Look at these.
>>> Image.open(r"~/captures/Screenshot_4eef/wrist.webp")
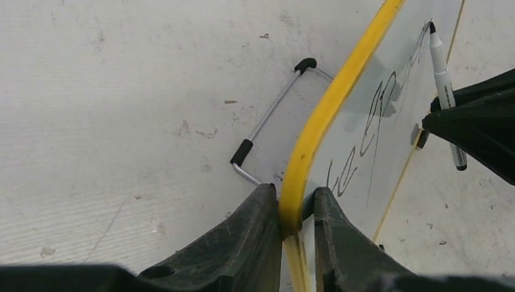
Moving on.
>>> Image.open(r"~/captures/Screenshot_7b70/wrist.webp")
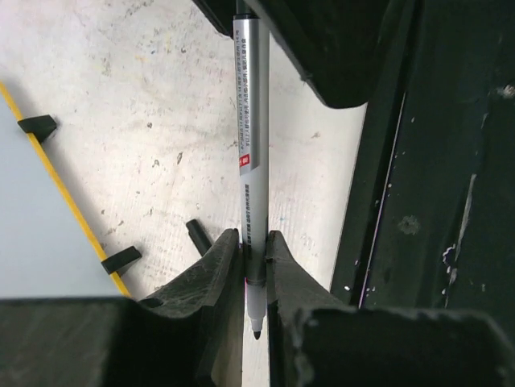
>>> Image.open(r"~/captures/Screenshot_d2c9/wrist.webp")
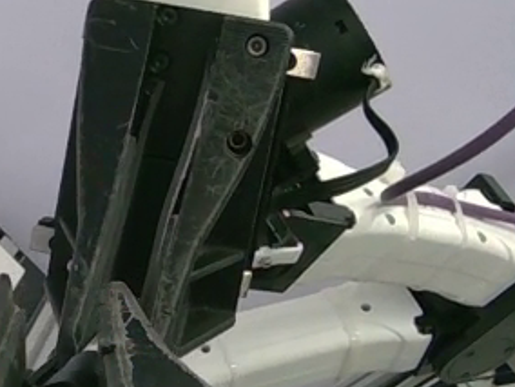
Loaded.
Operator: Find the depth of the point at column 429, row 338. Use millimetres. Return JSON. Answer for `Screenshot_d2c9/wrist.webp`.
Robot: {"answer_mm": 568}
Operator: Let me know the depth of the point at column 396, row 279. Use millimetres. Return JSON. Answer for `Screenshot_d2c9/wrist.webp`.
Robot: {"answer_mm": 496}
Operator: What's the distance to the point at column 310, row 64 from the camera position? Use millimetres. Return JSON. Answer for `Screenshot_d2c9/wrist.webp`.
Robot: {"answer_mm": 271}
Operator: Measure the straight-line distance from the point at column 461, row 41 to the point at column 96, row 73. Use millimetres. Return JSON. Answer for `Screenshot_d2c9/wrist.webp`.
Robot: {"answer_mm": 588}
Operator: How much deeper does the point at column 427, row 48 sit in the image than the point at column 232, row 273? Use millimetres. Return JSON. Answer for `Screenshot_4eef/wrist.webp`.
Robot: {"answer_mm": 176}
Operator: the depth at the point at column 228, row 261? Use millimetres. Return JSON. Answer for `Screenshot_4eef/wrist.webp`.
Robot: {"answer_mm": 82}
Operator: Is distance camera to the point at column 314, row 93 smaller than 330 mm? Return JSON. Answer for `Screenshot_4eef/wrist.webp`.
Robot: {"answer": false}
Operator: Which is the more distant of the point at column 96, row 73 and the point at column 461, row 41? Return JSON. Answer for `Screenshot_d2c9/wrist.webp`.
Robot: {"answer": "point at column 461, row 41"}
